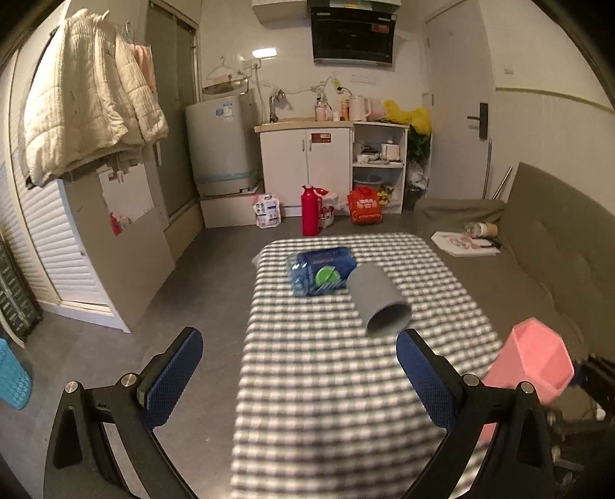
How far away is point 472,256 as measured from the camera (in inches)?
31.93

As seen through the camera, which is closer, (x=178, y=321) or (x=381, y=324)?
(x=381, y=324)

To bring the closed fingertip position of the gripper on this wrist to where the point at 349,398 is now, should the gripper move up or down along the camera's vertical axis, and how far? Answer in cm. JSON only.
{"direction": "down", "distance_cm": 12.5}

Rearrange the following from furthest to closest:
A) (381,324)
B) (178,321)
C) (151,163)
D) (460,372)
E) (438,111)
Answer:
(438,111)
(151,163)
(178,321)
(381,324)
(460,372)

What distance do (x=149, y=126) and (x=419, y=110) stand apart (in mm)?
1997

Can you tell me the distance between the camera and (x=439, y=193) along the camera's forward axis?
5.814ft

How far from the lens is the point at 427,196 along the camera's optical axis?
79.51 inches

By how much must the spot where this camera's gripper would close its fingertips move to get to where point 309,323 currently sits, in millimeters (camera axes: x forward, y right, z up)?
(219, 17, -56)

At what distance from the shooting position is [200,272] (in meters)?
1.38

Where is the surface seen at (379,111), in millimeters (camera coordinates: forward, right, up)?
(1638, 694, 1295)

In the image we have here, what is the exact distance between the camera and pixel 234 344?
3.037 ft

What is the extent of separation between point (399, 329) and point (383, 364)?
62 millimetres

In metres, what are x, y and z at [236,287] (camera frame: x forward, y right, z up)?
(1.247, -0.337, -0.135)

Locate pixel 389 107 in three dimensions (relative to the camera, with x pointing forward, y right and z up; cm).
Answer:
(167.5, 81.1, 139.6)

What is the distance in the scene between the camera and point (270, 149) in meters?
1.69

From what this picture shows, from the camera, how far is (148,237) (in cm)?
116.1

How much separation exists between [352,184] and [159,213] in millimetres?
1504

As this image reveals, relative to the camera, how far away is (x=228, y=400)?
708mm

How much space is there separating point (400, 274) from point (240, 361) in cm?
70.5

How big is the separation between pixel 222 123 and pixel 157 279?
3.888 ft

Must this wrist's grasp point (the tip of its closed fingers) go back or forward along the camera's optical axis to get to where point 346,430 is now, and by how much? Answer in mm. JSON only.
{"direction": "forward", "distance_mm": 77}

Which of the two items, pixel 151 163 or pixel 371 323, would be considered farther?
pixel 151 163

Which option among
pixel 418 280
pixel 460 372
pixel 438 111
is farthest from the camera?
pixel 438 111

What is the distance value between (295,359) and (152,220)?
4.285ft

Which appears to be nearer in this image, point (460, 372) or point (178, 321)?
point (460, 372)

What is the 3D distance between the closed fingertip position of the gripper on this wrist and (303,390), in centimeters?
17.3

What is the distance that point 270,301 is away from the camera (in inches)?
15.47
